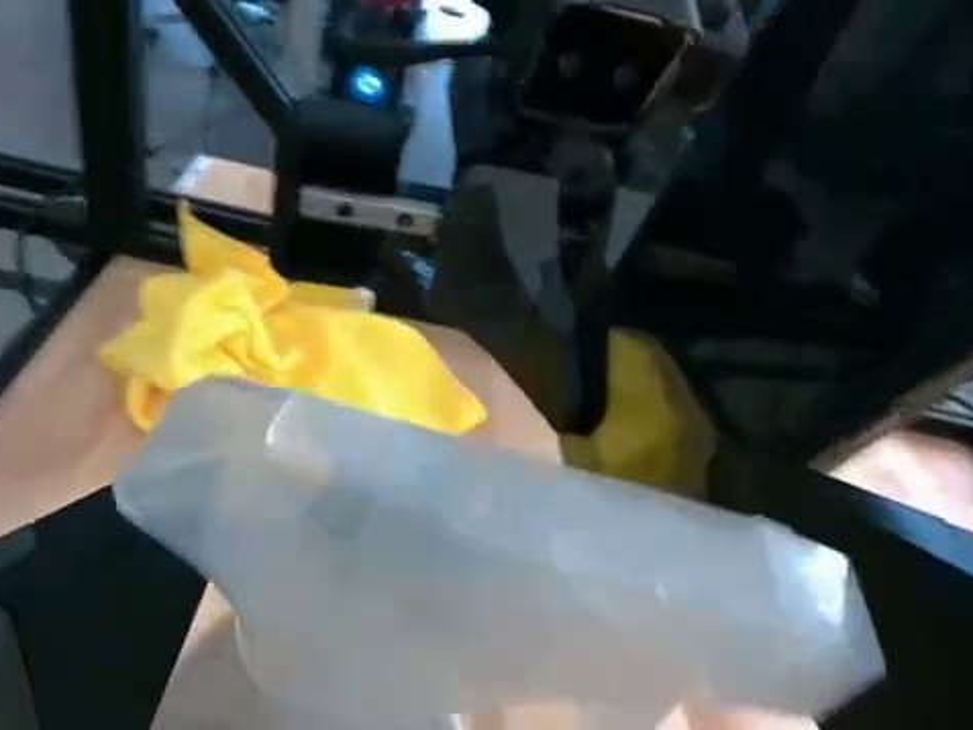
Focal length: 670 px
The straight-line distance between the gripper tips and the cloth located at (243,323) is 300 millimeters.
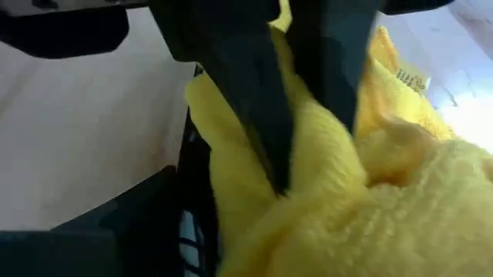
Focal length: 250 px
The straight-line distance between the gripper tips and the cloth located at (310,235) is 56 millimeters.
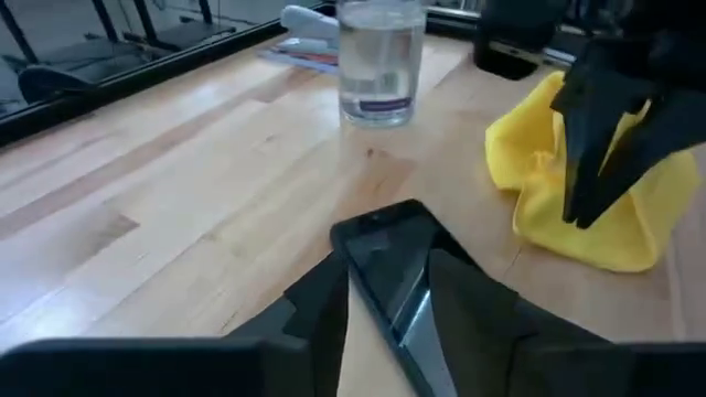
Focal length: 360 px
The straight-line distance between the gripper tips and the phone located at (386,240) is 139 millimeters.
